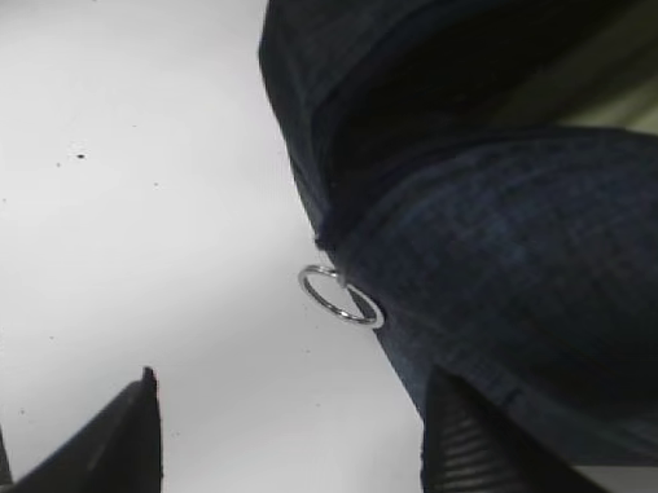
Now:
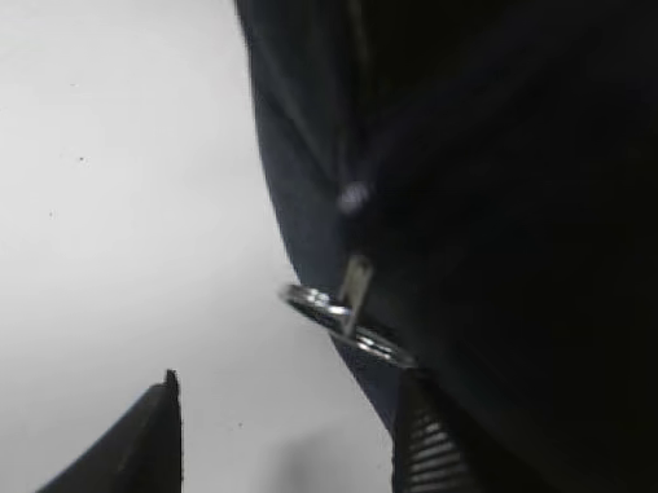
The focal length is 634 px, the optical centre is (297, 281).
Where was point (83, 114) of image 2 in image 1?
[150, 148]
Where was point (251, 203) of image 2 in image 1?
[291, 195]
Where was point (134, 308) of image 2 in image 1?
[223, 284]
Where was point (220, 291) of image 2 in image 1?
[282, 263]
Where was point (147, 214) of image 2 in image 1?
[216, 216]
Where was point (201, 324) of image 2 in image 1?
[273, 287]
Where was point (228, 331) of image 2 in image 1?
[293, 289]
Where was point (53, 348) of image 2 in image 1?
[174, 321]
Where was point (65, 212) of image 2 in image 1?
[156, 225]
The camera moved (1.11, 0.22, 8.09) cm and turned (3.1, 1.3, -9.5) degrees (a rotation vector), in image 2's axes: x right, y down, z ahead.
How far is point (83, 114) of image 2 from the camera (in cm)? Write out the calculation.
Match in image 1: (150, 148)
Lens distortion: small
Corrected for the turn = (150, 148) rotated by (-3.1, -1.3, 9.5) degrees = (158, 159)
Parallax in x = 158 - 83 = 75 px
Pixels from centre = 158 - 297 = -139 px
Depth = (focal length · move right - pixels from centre · move ahead) / parallax = (634 · 1.11 - (-139) · 8.09) / 75 = (703.74 - (-1124.51)) / 75 = 1828.25 / 75 = 24.4 cm
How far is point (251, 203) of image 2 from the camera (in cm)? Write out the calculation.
Match in image 1: (291, 195)
Lens distortion: small
Corrected for the turn = (291, 195) rotated by (-3.1, -1.3, 9.5) degrees = (288, 229)
Parallax in x = 288 - 251 = 37 px
Pixels from centre = 288 - 297 = -9 px
Depth = (focal length · move right - pixels from centre · move ahead) / parallax = (634 · 1.11 - (-9) · 8.09) / 37 = (703.74 - (-72.81)) / 37 = 776.55 / 37 = 21.0 cm
